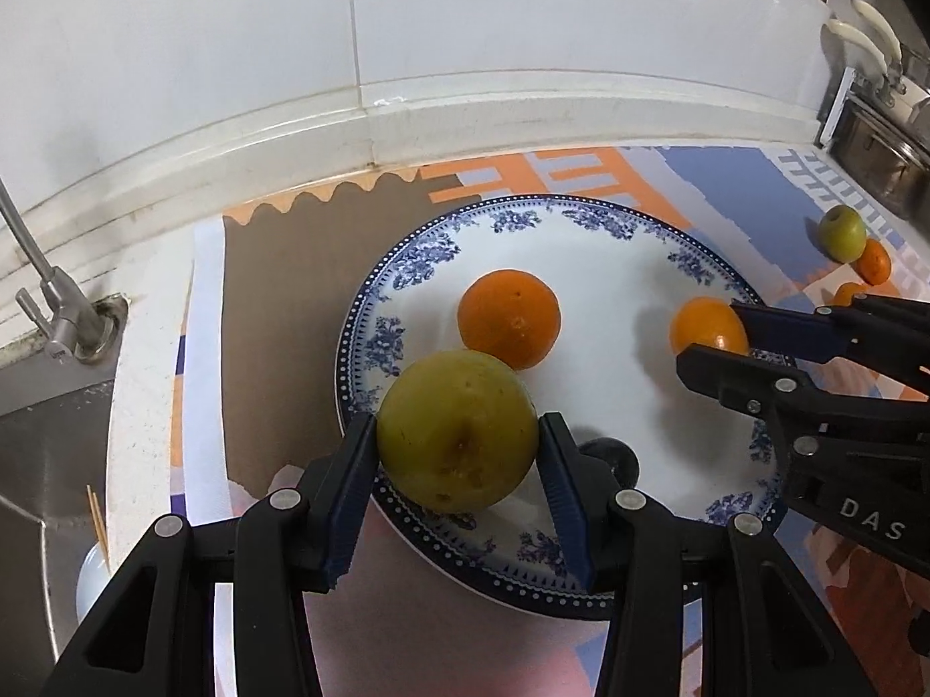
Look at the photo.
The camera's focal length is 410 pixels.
Operator: I'm curious how wide the green apple near <455, 423> is. Answer in millimeters. Digits only.
Robot: 42
Operator: depth from camera for the plate near <619, 269>
Answer in millimeters. Digits only.
Robot: 206
Operator: How much distance separates the camera from the green apple near <455, 423> (millimeters)? Digits only.
Robot: 93
